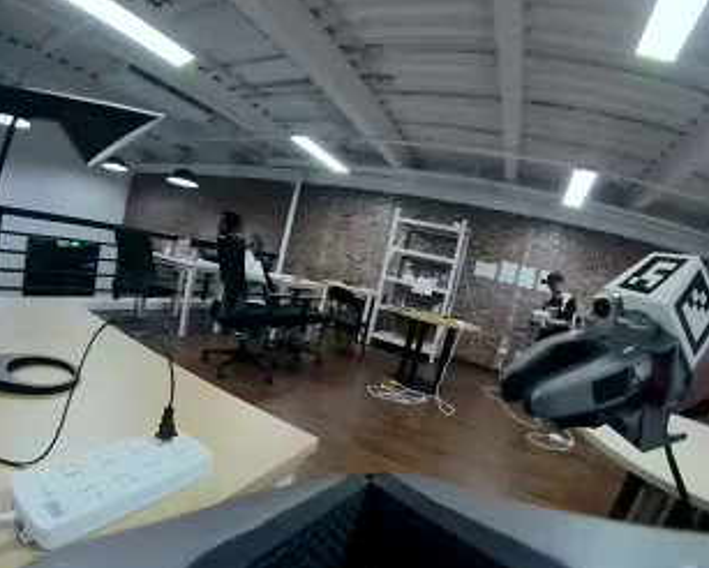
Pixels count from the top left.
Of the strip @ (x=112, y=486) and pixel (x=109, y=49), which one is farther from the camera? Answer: pixel (x=109, y=49)
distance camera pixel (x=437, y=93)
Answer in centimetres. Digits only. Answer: 312.3
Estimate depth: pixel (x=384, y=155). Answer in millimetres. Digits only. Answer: 4199
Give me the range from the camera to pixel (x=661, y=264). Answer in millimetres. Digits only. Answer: 249
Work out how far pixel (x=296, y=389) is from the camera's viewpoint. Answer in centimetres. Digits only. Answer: 260.3
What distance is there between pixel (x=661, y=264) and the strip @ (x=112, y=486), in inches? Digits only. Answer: 22.3
